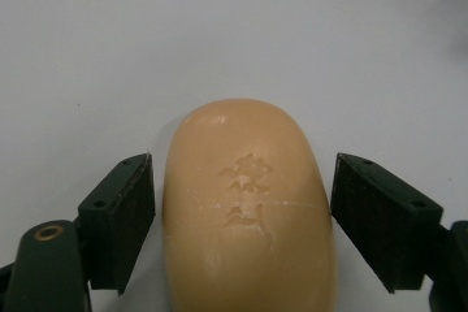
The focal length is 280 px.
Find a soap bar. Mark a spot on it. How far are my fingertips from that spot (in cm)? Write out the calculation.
Where the fingertips would meet: pixel (237, 174), depth ~ 11.4 cm
Soap bar: pixel (248, 241), depth ~ 7.2 cm
Forward = object depth - fingertip depth = 7.2 - 11.4 = -4.2 cm
Right of the fingertips ~ 0.0 cm
Down from the fingertips ~ 1.4 cm
Total distance = sqrt(forward**2 + right**2 + down**2) = sqrt((-4.2)**2 + 0.0**2 + 1.4**2) = 4.4 cm
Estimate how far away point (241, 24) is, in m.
0.16
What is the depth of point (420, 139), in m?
0.13
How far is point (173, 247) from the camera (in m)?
0.08
